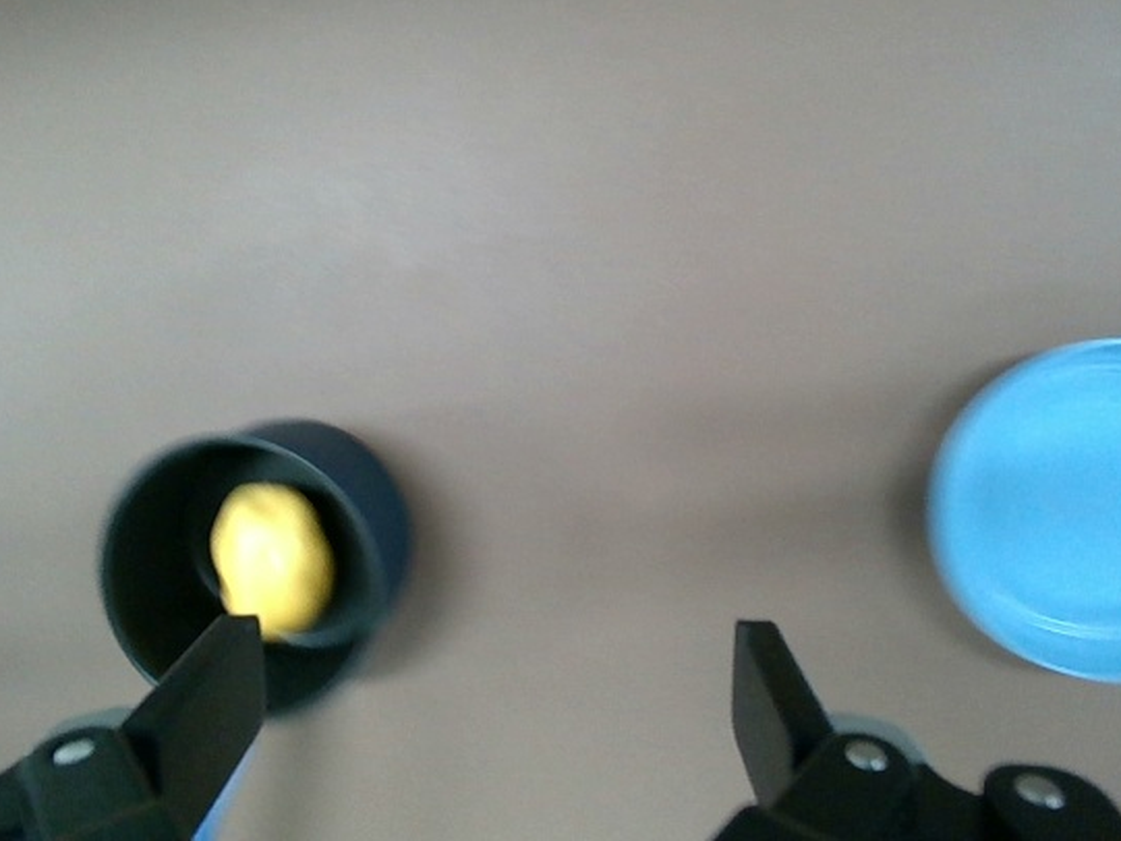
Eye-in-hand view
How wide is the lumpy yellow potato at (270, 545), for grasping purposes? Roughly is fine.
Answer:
6 centimeters
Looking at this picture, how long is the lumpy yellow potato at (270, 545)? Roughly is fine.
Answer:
9 centimeters
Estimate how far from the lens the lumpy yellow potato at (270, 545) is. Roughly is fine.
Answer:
47 centimeters
